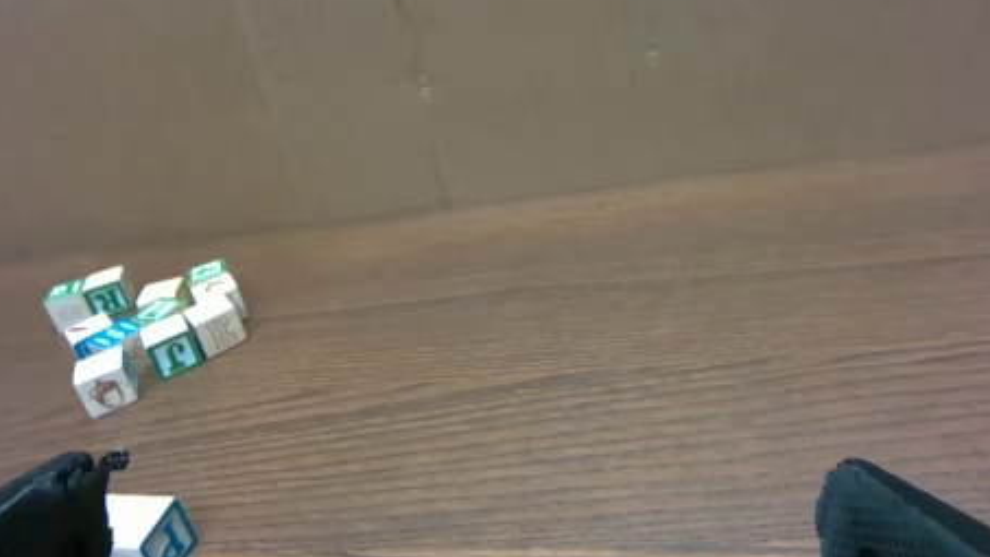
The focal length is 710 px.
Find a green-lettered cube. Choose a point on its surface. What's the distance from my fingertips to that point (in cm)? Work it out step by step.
Where the fingertips would meet: at (479, 493), depth ≈ 9.5 cm
Green-lettered cube: at (169, 337), depth ≈ 48.0 cm
Forward = object depth − fingertip depth = 48.0 − 9.5 = 38.5 cm
Right of the fingertips ≈ -21.1 cm
Down from the fingertips ≈ 3.6 cm
Straight-line distance = √(forward² + right² + down²) = √(38.5² + (-21.1)² + 3.6²) = 44.1 cm
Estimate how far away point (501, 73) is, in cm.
59.3
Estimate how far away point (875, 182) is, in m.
0.535
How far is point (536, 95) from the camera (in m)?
0.596
